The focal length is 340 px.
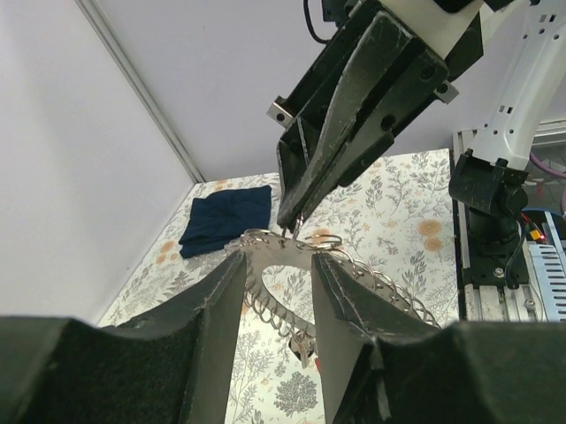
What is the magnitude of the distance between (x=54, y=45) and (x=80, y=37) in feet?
0.245

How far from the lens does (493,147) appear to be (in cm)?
44.1

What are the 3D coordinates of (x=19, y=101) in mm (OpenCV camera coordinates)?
(-510, -223, 653)

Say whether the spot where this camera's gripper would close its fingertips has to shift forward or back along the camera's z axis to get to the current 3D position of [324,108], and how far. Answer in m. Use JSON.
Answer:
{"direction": "forward", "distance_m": 0.065}

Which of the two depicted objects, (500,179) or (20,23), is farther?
(20,23)

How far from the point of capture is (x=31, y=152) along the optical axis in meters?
0.665

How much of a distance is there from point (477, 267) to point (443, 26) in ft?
1.390

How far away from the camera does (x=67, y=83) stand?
2.423 feet

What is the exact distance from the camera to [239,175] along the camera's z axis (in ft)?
3.416

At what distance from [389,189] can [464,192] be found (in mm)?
243

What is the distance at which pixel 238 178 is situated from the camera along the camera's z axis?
983 mm

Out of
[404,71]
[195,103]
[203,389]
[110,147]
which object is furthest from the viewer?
[195,103]

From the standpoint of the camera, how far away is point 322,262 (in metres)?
0.129

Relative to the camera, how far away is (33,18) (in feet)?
2.242

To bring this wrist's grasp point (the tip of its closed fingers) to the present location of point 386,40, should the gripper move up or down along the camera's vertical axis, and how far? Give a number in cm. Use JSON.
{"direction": "up", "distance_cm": 11.0}

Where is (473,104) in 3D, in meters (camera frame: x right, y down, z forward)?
(0.398, -0.238, 0.720)

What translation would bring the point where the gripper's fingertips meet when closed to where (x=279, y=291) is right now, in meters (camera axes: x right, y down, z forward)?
(-0.006, 0.115, 0.472)

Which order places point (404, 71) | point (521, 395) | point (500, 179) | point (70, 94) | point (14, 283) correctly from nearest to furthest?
point (521, 395)
point (404, 71)
point (500, 179)
point (14, 283)
point (70, 94)

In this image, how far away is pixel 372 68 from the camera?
0.593 feet

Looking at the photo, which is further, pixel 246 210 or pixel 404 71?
pixel 246 210

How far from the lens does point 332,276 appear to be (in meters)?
0.112

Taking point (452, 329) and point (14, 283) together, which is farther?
point (14, 283)

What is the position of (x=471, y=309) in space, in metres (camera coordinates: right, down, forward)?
(0.258, 0.128, 0.471)

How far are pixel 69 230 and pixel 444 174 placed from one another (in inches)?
30.97

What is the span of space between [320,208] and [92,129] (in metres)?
0.553

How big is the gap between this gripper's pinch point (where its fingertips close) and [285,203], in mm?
45

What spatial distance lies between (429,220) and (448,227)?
0.037 metres
